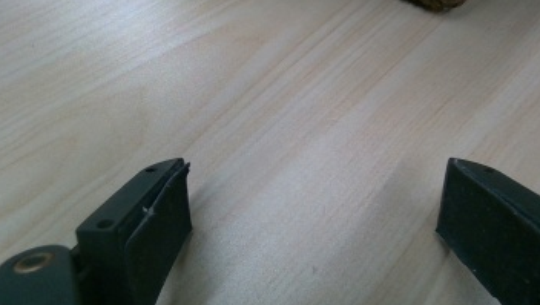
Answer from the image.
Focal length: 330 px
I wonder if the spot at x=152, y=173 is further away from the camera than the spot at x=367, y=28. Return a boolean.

false

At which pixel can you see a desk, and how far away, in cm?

x=249, y=88, 16.7 cm

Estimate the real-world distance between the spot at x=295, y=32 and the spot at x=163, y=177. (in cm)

13.0

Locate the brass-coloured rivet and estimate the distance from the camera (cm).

x=31, y=262, 6.1 cm

